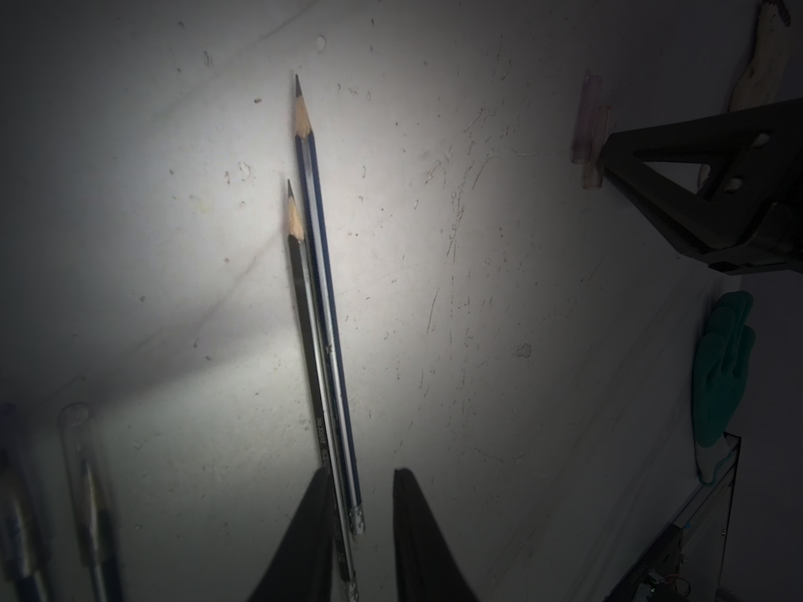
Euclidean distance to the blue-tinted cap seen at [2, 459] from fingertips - 4.1 inches
